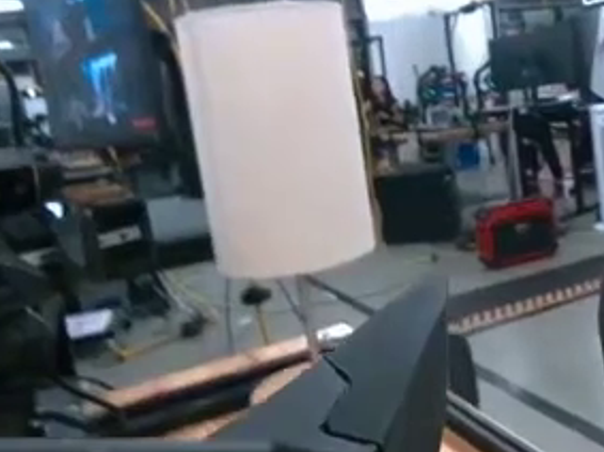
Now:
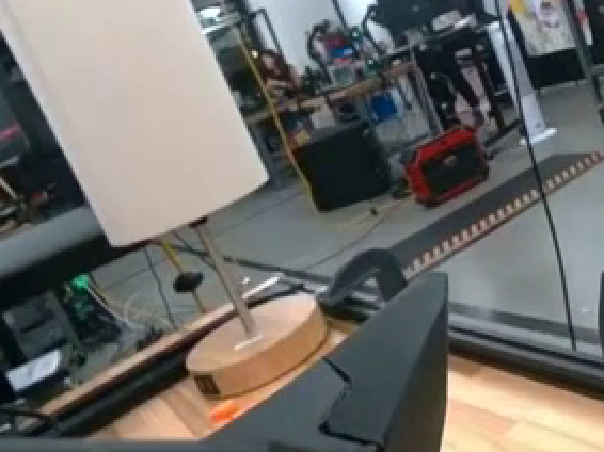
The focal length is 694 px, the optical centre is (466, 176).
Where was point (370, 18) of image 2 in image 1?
[481, 72]
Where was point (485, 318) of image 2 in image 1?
[514, 395]
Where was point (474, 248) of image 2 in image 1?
[526, 322]
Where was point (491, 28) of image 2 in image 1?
[594, 109]
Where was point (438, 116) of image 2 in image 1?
[520, 180]
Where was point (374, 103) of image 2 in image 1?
[461, 150]
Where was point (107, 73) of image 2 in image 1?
[263, 119]
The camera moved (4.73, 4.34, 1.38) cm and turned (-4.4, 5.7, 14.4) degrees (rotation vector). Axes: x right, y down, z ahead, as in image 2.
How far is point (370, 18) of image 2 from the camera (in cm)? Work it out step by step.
Match in image 1: (481, 72)
Lens distortion: small
Without the rotation = (481, 72) rotated by (4.4, -5.7, -14.4) degrees = (379, 25)
Parallax in x = 379 - 370 = 9 px, too small to triangulate
Depth ≈ 501.2 cm
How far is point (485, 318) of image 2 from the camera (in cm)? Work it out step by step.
Match in image 1: (514, 395)
Lens distortion: small
Without the rotation = (514, 395) rotated by (4.4, -5.7, -14.4) degrees = (490, 327)
Parallax in y = 327 - 318 = 9 px, too small to triangulate
Depth ≈ 249.9 cm
